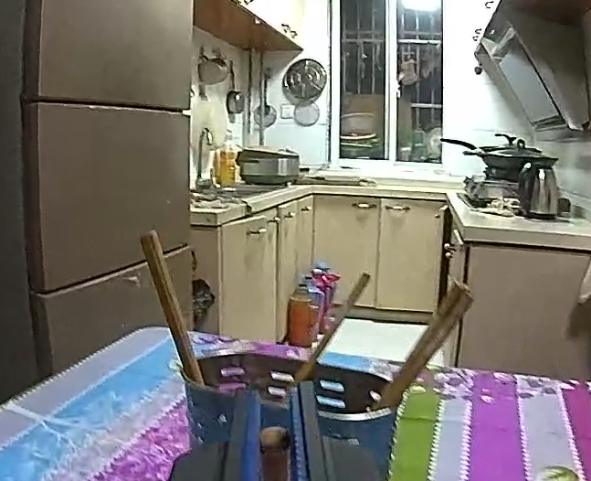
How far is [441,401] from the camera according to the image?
64.2cm

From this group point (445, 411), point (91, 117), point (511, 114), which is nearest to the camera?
point (445, 411)

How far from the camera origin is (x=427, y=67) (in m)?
3.554

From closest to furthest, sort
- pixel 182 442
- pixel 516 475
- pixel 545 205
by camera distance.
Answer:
pixel 516 475 → pixel 182 442 → pixel 545 205

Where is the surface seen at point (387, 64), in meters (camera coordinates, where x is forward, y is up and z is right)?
(3.592, 1.177, 0.618)

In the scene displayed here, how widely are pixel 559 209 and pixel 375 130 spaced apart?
1.744 metres

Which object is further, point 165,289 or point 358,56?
point 358,56

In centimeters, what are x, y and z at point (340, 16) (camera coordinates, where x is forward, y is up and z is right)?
(358.3, 151.3, 30.9)

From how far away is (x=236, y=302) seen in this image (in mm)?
2096

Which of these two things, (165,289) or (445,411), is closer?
(165,289)

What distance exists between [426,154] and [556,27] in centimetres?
161.5

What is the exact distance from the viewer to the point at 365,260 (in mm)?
3248

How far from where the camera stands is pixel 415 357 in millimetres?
338

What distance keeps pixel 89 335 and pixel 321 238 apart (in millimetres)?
2287

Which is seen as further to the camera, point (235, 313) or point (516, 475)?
point (235, 313)

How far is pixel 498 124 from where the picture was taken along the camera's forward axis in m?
3.343

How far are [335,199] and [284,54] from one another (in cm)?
108.8

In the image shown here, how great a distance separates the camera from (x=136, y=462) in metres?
0.497

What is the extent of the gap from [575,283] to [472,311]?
0.349 metres

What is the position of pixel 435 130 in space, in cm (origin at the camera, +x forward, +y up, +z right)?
(361.3, 73.7, 93.0)

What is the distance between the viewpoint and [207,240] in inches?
74.53

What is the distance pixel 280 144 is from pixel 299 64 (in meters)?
0.546

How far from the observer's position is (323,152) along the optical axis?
11.993ft
